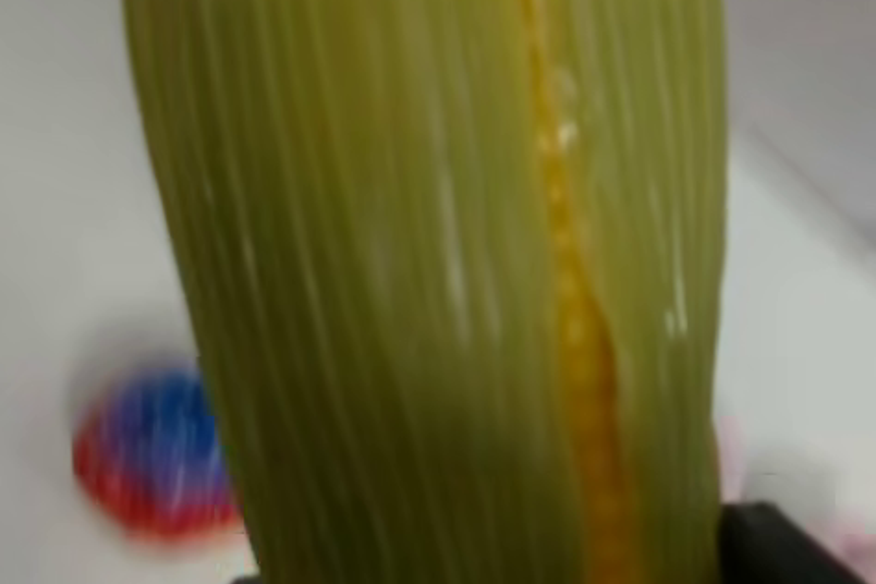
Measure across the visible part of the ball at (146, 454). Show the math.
Actual size ≈ 5.2 cm
Endpoints: (125, 381), (171, 541)
Size in pixels = √((171 - 125)² + (541 - 381)²) = 166 px
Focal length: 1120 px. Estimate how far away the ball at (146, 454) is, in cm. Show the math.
Depth = focal length · actual size / size in pixels = 1120 · 5.2 / 166 = 35.1 cm
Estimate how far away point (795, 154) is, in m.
0.496
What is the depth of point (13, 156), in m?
0.412
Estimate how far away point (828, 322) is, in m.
0.491
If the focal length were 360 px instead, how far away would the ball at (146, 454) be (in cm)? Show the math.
Depth = focal length · actual size / size in pixels = 360 · 5.2 / 166 = 11.3 cm
